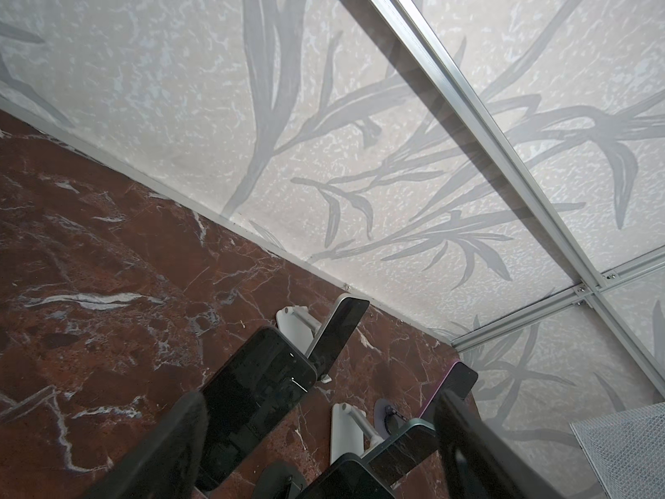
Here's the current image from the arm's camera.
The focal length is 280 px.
The depth at the spot at 230,423 is 24.8 centimetres.
The depth at the spot at 11,169 is 31.0 centimetres.
The depth at the spot at 614,354 is 67.2 centimetres.
